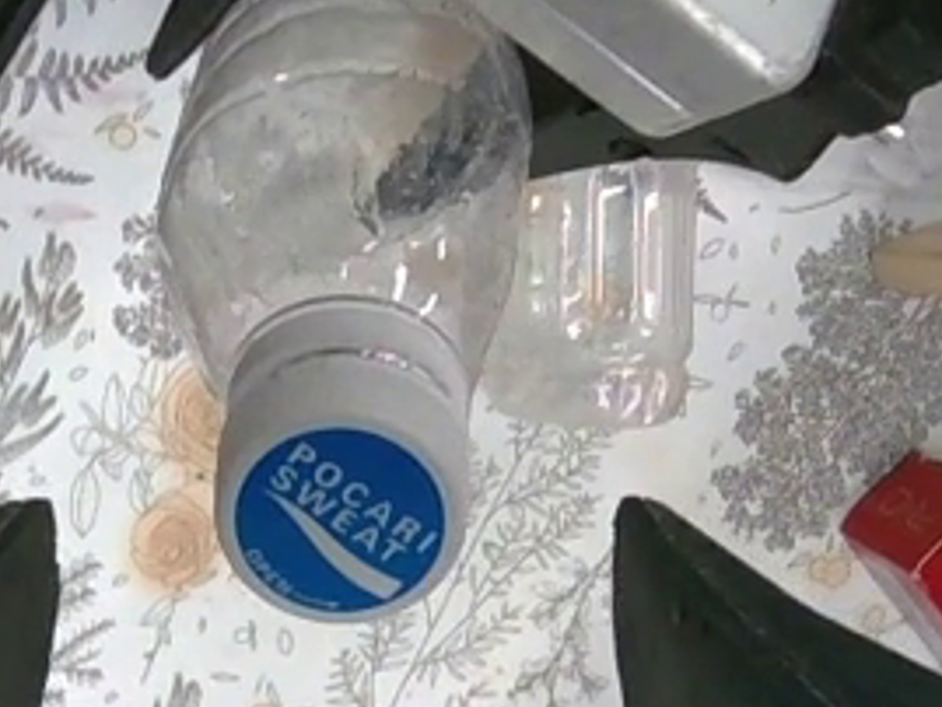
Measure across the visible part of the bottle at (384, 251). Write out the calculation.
Actual size ~ 5.3 cm
Endpoints: (157, 208), (508, 275)
Apparent size = sqrt((508 - 157)**2 + (275 - 208)**2) = 357 px
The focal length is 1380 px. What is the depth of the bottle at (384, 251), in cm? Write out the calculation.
Depth = focal length * actual size / apparent size = 1380 * 5.3 / 357 = 20.5 cm
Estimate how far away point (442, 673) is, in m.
0.45
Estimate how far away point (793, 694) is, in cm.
9.1
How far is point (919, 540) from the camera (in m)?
0.44
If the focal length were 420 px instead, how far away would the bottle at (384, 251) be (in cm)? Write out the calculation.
Depth = focal length * actual size / apparent size = 420 * 5.3 / 357 = 6.2 cm
